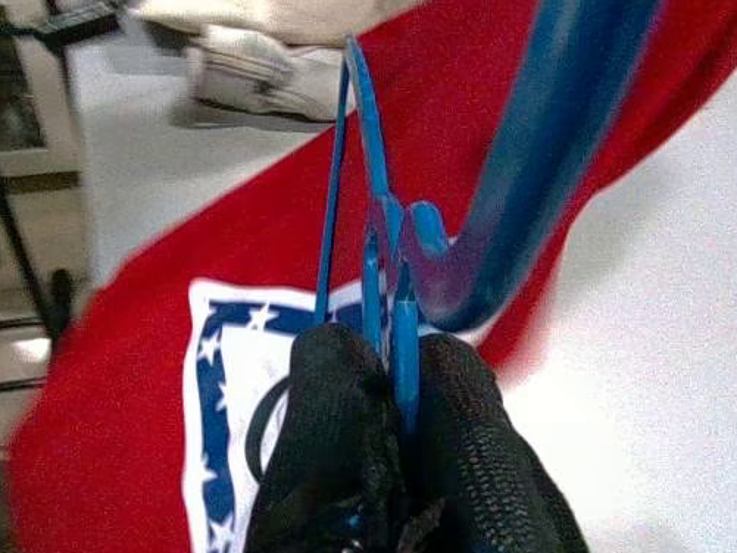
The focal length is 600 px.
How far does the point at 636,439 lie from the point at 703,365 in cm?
7.6

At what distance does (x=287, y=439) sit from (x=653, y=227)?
0.405 m

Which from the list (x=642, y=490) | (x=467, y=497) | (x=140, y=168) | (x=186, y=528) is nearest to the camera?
(x=467, y=497)

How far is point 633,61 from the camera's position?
71mm

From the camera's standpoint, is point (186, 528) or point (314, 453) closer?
point (314, 453)

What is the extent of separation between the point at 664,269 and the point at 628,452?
14.9 cm

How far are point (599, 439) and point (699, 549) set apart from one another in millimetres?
57

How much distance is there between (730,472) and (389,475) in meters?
0.287

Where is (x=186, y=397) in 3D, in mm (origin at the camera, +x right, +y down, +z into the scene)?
(-74, 49, 235)

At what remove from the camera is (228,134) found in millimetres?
397

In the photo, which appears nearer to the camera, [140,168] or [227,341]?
[227,341]

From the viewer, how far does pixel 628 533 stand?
0.251 metres

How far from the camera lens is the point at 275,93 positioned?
15.69 inches

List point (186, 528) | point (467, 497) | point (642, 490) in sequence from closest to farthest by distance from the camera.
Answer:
1. point (467, 497)
2. point (186, 528)
3. point (642, 490)

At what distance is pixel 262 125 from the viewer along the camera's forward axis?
407 mm

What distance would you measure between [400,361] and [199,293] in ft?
0.631

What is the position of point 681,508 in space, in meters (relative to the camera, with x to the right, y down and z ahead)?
(0.137, 0.102, 0.264)

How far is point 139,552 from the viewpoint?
0.206 meters

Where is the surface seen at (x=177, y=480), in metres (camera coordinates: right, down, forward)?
(-0.073, 0.078, 0.221)

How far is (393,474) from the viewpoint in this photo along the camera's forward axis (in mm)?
61

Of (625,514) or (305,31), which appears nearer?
(625,514)

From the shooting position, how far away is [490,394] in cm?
7.5

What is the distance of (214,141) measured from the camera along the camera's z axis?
0.388 metres
